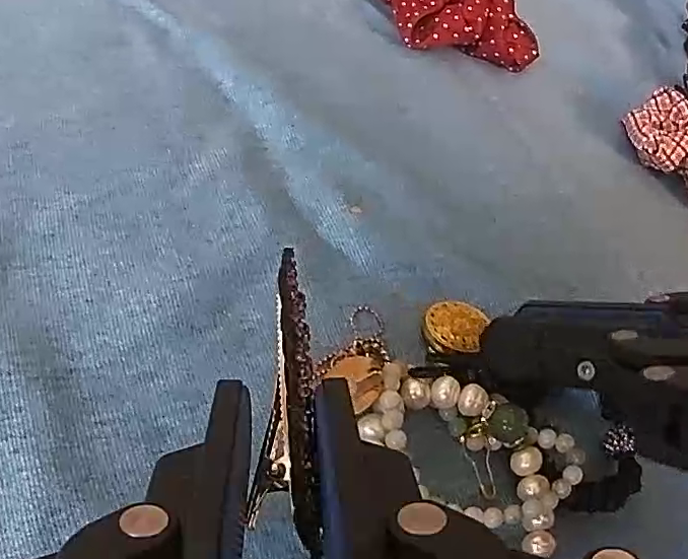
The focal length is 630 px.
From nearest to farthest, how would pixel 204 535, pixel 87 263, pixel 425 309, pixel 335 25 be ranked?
pixel 204 535 → pixel 87 263 → pixel 425 309 → pixel 335 25

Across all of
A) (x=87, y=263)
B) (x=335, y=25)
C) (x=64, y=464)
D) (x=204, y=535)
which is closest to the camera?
(x=204, y=535)

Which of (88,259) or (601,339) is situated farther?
(88,259)

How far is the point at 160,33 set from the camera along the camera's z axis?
0.868 feet

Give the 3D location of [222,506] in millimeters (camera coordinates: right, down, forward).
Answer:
(-17, 33, 85)

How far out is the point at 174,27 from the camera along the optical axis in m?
0.271

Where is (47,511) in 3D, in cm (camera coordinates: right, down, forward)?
(-7.1, 5.8, 13.2)

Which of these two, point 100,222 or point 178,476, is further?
point 100,222

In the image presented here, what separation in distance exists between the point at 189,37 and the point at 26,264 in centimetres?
14.9

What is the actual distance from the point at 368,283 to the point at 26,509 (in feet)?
0.427

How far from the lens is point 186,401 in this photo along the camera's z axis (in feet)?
0.542

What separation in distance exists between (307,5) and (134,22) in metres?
0.102

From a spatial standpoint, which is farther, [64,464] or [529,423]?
[529,423]

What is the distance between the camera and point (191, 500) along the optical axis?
0.086 meters

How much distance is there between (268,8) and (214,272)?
17.9 cm

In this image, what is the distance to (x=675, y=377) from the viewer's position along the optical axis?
114 millimetres

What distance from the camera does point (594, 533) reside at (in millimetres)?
175

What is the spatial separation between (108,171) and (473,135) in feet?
0.559

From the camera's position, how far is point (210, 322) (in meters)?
0.184

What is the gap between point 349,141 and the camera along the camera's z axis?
25.6 centimetres

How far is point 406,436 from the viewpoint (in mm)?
175

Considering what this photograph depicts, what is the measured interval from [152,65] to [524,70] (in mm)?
219

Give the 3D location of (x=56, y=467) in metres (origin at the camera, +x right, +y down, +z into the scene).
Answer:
(-0.071, 0.049, 0.140)
